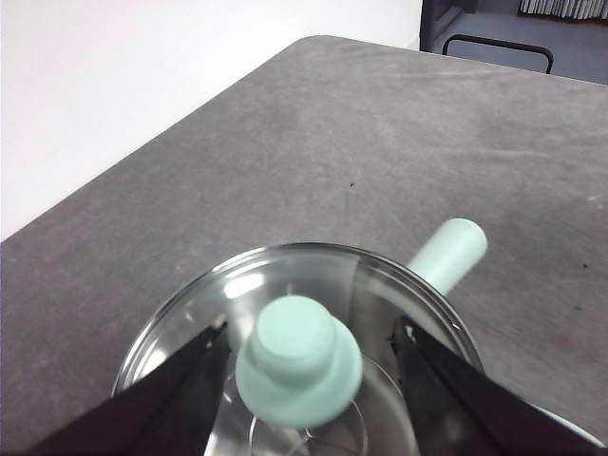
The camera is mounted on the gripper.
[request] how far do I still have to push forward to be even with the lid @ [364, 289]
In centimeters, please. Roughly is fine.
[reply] around 10 cm
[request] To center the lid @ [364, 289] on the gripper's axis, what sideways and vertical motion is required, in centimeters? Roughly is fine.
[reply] right by 3 cm; down by 4 cm
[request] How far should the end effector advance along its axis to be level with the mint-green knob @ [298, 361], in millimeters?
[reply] around 19 mm
